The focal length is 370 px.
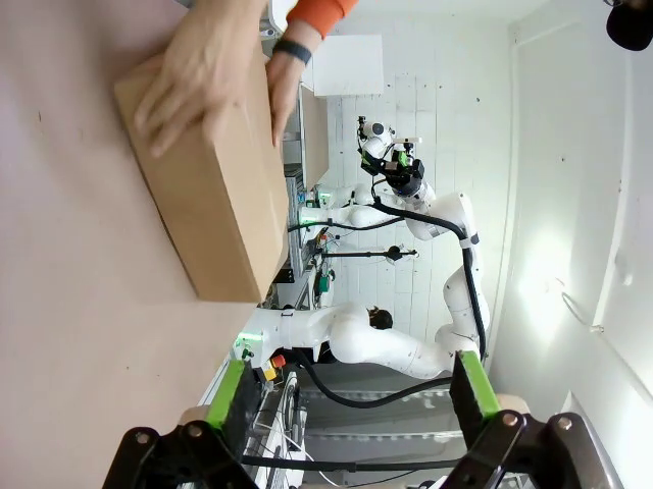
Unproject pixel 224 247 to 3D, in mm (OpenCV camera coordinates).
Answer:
(-125, -4, 446)

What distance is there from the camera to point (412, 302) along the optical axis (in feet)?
11.62

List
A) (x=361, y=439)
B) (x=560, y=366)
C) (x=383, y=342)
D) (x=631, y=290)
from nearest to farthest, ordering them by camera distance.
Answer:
(x=383, y=342), (x=631, y=290), (x=560, y=366), (x=361, y=439)

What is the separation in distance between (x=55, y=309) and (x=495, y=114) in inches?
125.76

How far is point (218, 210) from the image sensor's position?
1.327 ft

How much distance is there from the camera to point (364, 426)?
2.89 metres

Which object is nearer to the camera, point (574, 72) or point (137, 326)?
point (137, 326)

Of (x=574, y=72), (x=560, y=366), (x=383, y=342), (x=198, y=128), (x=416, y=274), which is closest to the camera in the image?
(x=198, y=128)

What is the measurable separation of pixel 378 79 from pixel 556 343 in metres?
2.09

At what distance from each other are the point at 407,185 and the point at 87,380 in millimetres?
783

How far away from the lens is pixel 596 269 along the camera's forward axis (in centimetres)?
173.6

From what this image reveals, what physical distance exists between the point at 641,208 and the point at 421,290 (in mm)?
2321

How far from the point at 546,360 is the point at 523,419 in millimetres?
2795

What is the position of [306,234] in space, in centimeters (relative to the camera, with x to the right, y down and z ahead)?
(-11.2, -8.6, 209.2)

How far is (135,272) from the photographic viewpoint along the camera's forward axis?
0.38 metres

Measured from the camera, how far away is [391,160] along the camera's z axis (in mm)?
857

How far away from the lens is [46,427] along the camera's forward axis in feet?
0.72

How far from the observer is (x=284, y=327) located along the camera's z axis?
100.8cm

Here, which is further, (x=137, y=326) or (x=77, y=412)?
(x=137, y=326)

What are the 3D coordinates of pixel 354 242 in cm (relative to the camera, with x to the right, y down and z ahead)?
(24.0, -6.1, 315.2)

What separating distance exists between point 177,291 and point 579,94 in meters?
2.36

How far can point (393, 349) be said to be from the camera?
0.99 meters

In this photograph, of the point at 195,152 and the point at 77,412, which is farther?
the point at 195,152
